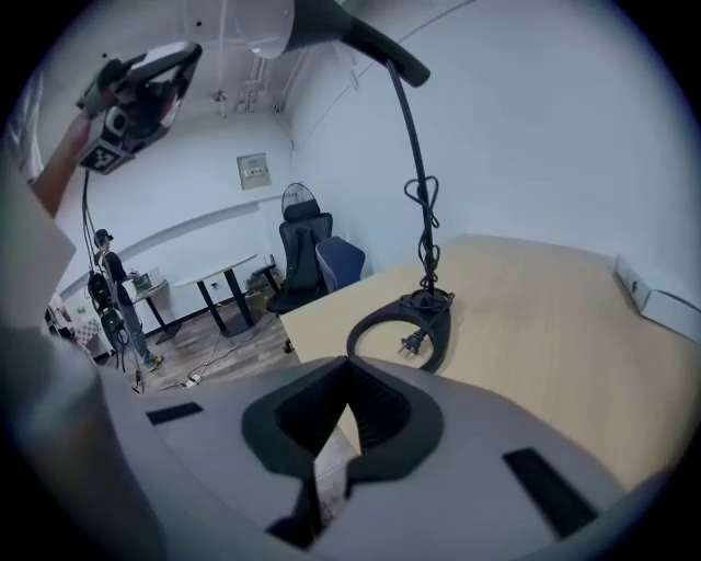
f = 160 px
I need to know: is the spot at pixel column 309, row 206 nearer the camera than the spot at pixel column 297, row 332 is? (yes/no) No.
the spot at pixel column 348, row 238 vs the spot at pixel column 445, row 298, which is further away The spot at pixel column 348, row 238.
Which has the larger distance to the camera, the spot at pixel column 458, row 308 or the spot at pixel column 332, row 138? The spot at pixel column 332, row 138.
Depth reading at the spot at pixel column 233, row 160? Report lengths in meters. 2.07 m.
